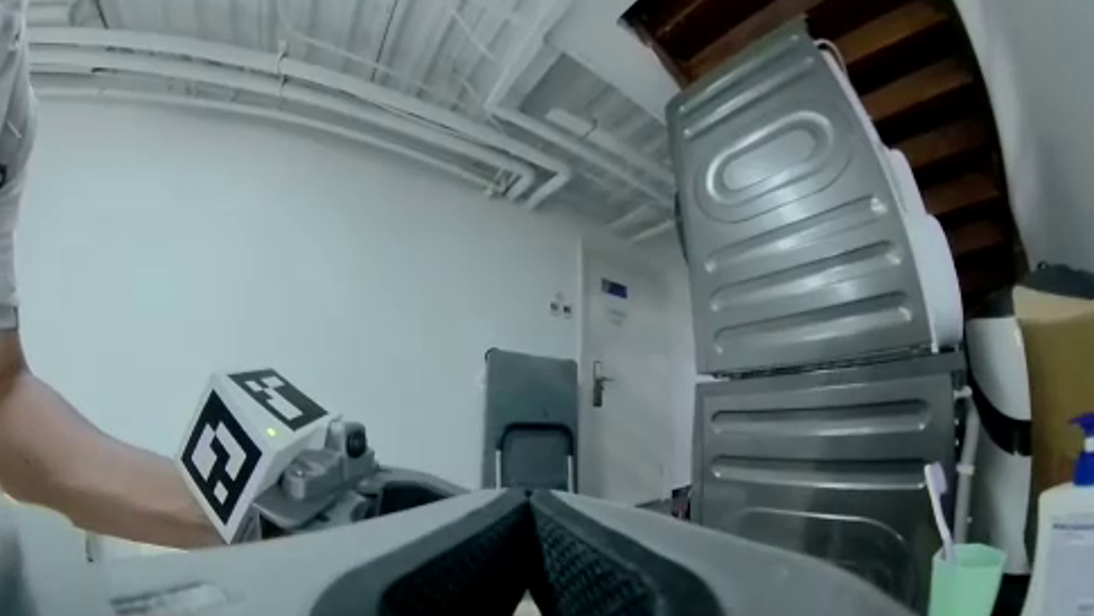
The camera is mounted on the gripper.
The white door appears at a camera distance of 268 centimeters.
